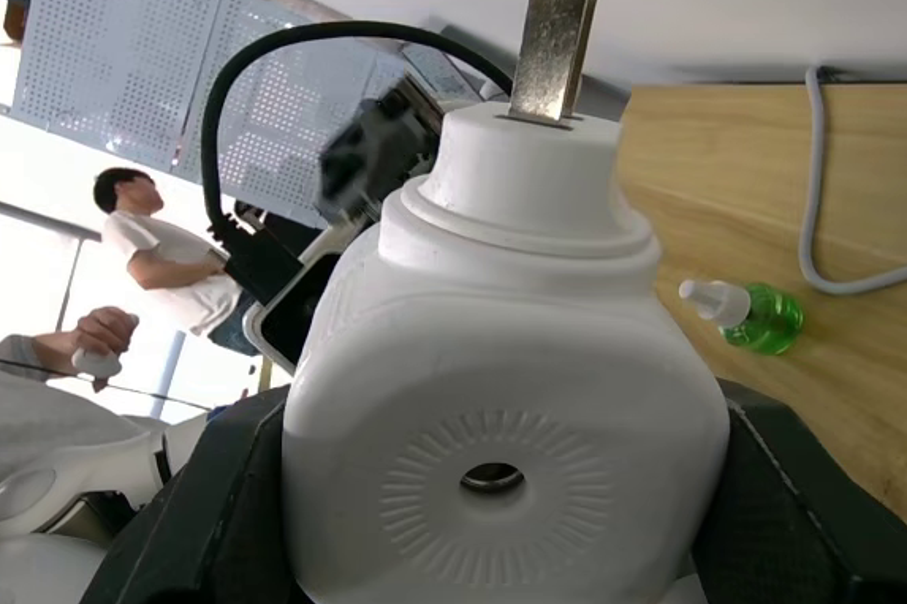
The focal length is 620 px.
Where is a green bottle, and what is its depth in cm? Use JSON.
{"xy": [757, 318], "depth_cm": 39.1}
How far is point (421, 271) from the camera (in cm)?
7.6
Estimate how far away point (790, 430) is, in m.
0.075
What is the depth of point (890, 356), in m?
0.343
